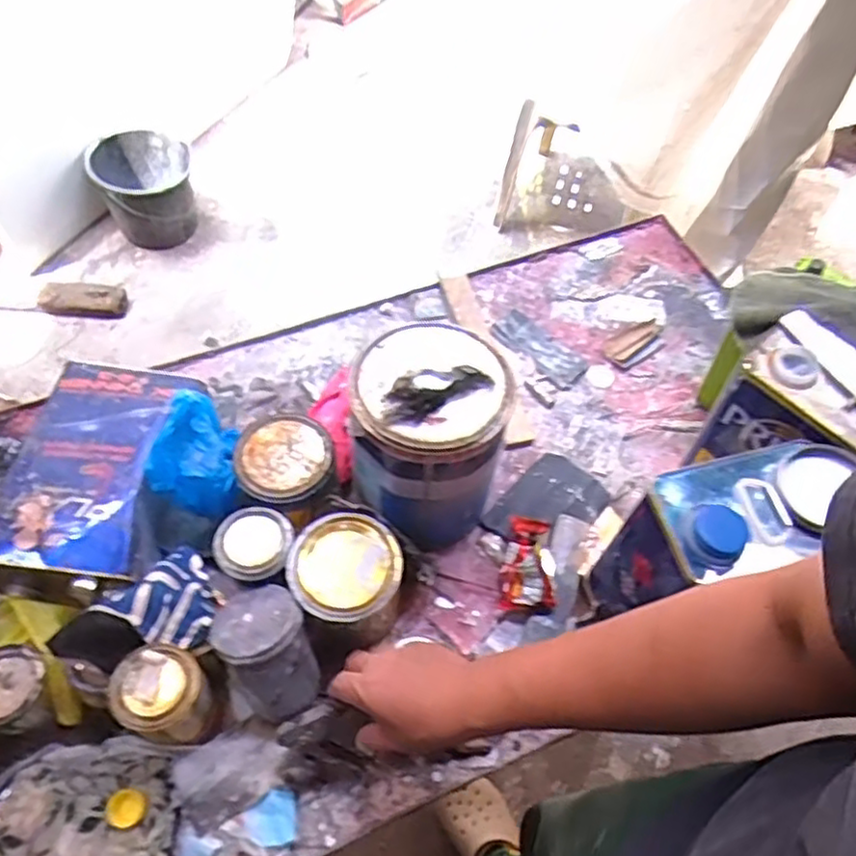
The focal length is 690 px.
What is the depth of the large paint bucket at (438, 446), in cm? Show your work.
Edge pixels: (432, 320), (432, 551)
Physical size ≈ 25.5 cm
Size in pixels = 551 - 320 = 231 px
Depth = focal length · physical size / size in pixels = 690 · 25.5 / 231 = 76.2 cm
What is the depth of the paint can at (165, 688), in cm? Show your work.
Edge pixels: (107, 701), (222, 702)
Physical size ≈ 10.6 cm
Size in pixels = √((222 - 107)² + (702 - 701)²) = 115 px
Depth = focal length · physical size / size in pixels = 690 · 10.6 / 115 = 63.6 cm
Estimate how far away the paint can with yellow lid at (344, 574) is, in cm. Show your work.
Edge pixels: (344, 511), (344, 654)
Physical size ≈ 14.8 cm
Size in pixels = 654 - 511 = 143 px
Depth = focal length · physical size / size in pixels = 690 · 14.8 / 143 = 71.4 cm
